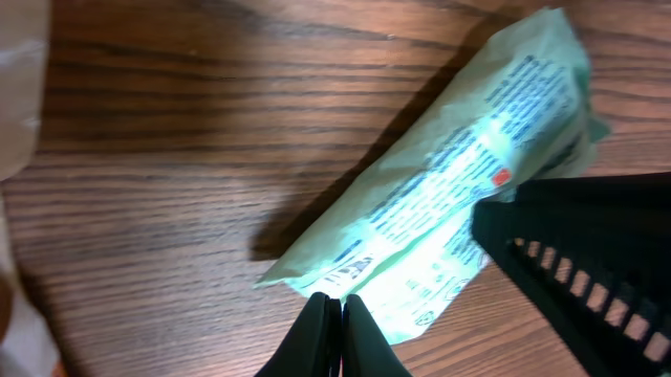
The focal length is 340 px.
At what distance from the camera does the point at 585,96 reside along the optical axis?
0.333 feet

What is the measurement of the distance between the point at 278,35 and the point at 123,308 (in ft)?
0.344

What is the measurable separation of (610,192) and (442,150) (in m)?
0.056

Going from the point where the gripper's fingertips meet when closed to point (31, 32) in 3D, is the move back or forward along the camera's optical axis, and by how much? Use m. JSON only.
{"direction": "back", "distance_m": 0.017}

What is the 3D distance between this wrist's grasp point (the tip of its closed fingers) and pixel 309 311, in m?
0.017

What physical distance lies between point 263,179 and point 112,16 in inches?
2.28

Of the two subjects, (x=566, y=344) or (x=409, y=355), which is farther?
(x=409, y=355)

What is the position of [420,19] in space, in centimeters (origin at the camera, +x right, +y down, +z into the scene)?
(2.6, -5.3, 10.5)

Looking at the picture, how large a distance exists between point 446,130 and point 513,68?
0.080 feet

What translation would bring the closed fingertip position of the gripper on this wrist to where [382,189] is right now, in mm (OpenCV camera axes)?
(15, -34, 9)

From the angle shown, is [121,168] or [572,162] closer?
[121,168]

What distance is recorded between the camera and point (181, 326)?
0.128 meters

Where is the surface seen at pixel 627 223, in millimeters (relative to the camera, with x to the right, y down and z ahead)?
(69, 8, 79)

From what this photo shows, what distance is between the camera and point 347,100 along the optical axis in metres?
0.109

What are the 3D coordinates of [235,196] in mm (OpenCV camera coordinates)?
(-33, 2, 112)

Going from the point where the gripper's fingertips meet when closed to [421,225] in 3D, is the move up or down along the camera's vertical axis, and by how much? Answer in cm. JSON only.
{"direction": "up", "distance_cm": 2.2}

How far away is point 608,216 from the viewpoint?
0.275ft

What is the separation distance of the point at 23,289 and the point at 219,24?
10.0 centimetres

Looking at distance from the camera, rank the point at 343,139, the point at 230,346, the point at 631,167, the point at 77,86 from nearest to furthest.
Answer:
the point at 77,86 → the point at 343,139 → the point at 230,346 → the point at 631,167

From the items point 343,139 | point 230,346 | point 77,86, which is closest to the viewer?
point 77,86

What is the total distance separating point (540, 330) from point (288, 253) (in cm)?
19.1

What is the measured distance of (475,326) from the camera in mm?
190

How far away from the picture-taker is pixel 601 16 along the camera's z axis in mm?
126

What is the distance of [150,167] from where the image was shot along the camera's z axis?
10.0 centimetres

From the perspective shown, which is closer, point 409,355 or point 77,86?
point 77,86

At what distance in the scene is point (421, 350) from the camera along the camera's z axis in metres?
0.184

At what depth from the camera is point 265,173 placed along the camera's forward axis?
0.112m
